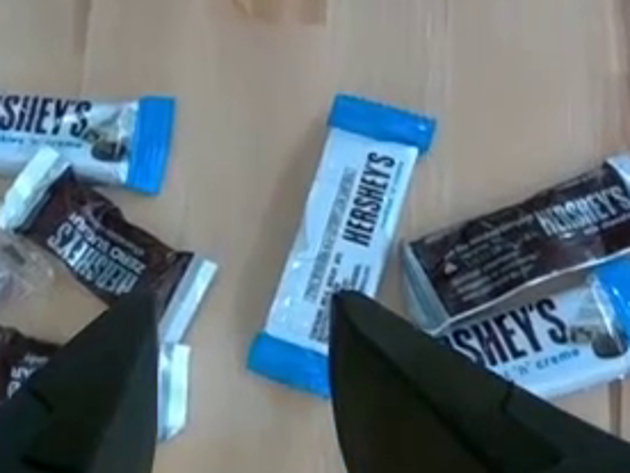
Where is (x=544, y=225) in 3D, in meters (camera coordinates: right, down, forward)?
(0.068, -0.004, 0.239)

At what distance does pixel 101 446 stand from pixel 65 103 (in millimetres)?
204

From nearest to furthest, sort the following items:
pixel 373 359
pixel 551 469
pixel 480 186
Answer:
pixel 551 469 < pixel 373 359 < pixel 480 186

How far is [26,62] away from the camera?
0.844 ft

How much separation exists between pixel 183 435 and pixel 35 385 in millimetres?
165

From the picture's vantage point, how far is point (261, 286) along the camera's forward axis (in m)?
0.242

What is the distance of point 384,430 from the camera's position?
0.086 m

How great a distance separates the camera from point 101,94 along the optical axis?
255mm

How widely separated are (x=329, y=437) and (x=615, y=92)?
0.146m

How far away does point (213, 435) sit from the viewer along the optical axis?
0.231 m

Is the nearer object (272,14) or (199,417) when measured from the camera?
(199,417)

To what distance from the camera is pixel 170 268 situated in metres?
0.234

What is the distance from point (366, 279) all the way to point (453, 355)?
149mm

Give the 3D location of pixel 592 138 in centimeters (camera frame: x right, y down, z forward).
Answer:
(8.8, -3.2, 25.7)

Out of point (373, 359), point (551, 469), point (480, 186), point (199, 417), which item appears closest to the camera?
point (551, 469)

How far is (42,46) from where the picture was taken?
0.259 metres

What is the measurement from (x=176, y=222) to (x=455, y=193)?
0.092 meters

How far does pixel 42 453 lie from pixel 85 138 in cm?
19.6

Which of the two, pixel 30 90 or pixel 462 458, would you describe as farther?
pixel 30 90

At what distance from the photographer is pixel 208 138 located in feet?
0.831

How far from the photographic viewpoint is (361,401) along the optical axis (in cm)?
9.2

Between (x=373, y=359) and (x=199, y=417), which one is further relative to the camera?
(x=199, y=417)

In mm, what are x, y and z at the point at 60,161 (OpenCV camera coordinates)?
(-85, -25, 237)
